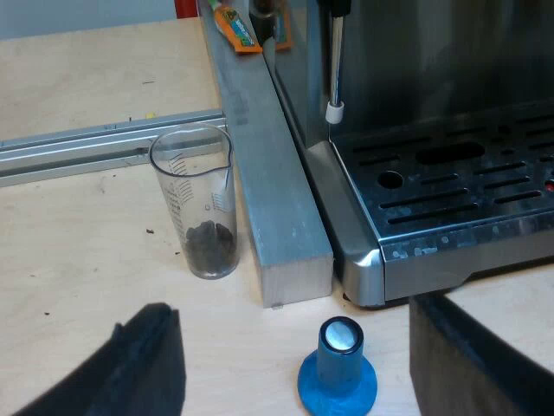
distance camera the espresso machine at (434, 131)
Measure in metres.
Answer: ~0.426 metres.
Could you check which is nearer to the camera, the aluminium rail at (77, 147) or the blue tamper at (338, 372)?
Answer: The blue tamper.
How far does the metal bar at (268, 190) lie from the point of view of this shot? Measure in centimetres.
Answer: ~39.3 centimetres.
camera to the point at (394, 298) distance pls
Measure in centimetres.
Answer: ~36.6 centimetres.
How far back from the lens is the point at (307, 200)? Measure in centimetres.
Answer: ~38.4 centimetres.
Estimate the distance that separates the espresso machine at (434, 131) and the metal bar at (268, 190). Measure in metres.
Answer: ~0.145 metres.
